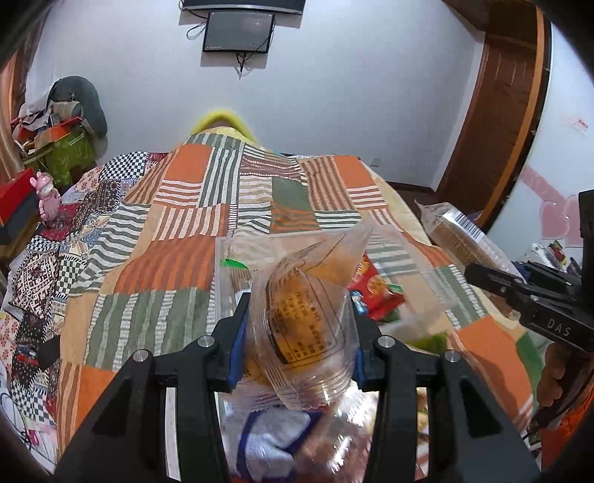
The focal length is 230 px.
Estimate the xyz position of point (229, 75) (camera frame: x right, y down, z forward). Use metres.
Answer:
(-0.422, -1.021, 1.102)

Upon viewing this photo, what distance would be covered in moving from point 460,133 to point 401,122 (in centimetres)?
73.2

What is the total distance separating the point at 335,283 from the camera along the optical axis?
9.7 cm

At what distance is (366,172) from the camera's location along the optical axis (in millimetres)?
703

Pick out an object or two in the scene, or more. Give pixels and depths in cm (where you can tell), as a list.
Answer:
- wooden door (501, 112)
- patchwork blanket (178, 260): 32.0 cm
- red packet (375, 290): 25.4 cm
- clear plastic box (408, 275)
- pink toy (48, 197)

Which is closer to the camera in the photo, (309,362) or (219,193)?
(309,362)

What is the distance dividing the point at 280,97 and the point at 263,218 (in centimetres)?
120.7

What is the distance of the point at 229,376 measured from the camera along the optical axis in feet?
0.209

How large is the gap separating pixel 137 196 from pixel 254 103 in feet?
3.683

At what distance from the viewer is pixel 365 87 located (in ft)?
4.398

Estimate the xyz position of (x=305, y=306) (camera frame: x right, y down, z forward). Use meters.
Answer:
(0.003, 0.025, 0.084)

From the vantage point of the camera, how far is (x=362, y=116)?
150.0 cm

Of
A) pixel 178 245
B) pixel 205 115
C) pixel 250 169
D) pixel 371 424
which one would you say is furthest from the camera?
pixel 205 115

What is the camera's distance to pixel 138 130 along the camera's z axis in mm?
1127

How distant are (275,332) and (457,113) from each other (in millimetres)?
2525

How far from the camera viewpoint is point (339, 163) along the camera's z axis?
73.2cm

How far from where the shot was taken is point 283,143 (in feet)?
5.028

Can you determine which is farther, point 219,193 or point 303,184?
point 303,184
